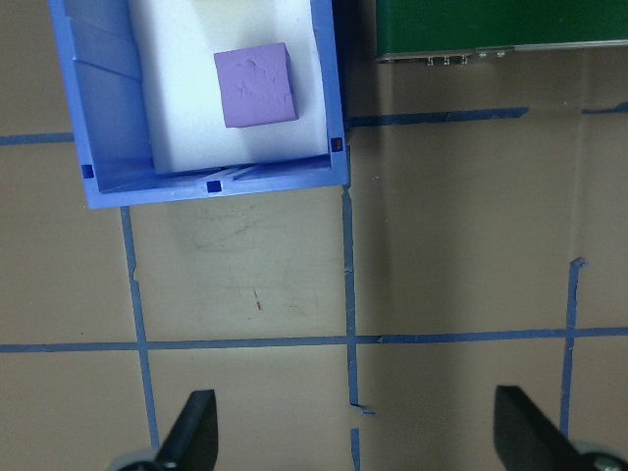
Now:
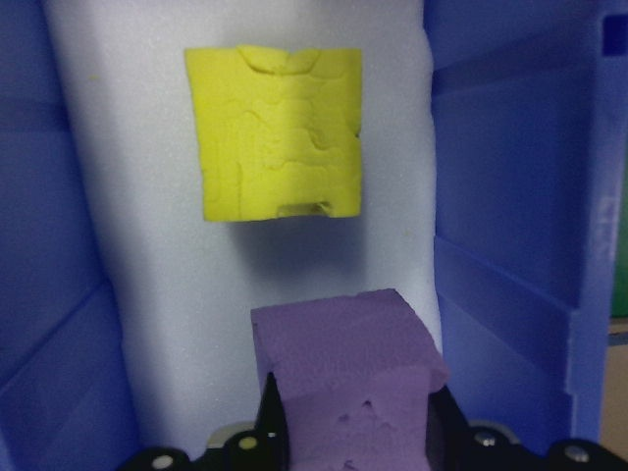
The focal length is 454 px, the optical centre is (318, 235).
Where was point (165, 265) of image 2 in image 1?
[166, 35]
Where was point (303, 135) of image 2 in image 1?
out of view
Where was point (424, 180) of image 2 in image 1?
out of view
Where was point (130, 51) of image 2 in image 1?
out of view
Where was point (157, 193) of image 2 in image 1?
out of view
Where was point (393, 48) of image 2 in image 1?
out of view
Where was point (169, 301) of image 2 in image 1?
[169, 57]
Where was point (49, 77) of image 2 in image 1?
out of view
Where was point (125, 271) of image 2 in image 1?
[146, 39]
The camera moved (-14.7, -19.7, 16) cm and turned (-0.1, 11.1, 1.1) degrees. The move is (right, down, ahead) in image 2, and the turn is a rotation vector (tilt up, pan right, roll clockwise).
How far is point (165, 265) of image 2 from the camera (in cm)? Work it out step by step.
Same point in image 1: (166, 35)
Lens distortion: small
Without the rotation = (166, 35) rotated by (0.1, -11.1, -1.1) degrees = (55, 20)
Parallax in y = 20 − 265 = -245 px
Pixels from centre = 20 − 235 = -215 px
Depth = (focal length × move down − pixels from centre × move ahead) ÷ parallax = (454 × (-19.7) − (-215) × 16) ÷ (-245) = (-8943.8 − (-3440)) ÷ (-245) = -5503.8 ÷ (-245) = 22.5 cm
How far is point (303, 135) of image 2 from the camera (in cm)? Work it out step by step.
Same point in image 1: out of view, so can't triangulate
Estimated depth ≈ 16.2 cm
